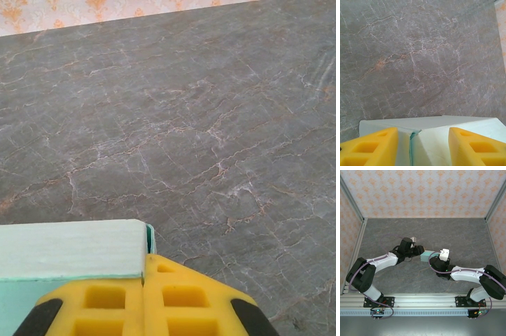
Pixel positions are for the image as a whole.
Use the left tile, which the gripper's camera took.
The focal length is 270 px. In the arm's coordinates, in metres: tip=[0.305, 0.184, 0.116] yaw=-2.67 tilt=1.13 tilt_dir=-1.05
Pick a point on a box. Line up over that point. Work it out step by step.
Box: at (30, 248)
Going straight down, the gripper lands at: (146, 268)
Offset right in the picture ≈ -0.041 m
Offset up in the picture ≈ 0.006 m
Picture right, in the arm's axes = (cos(yaw), sin(yaw)) = (cos(-2.67), sin(-2.67)) = (-0.891, -0.454)
Picture up, in the arm's axes = (-sin(yaw), cos(yaw)) = (0.454, -0.891)
Move = offset right * picture right + offset up * picture up = -0.041 * (-0.891, -0.454) + 0.006 * (0.454, -0.891) = (0.039, 0.013) m
New position = tip + move = (0.305, 0.184) + (0.039, 0.013) = (0.344, 0.197) m
Length of the move = sqrt(0.039^2 + 0.013^2) = 0.041 m
Lined up before moving (within 0.02 m)? 0.041 >= 0.02, so no
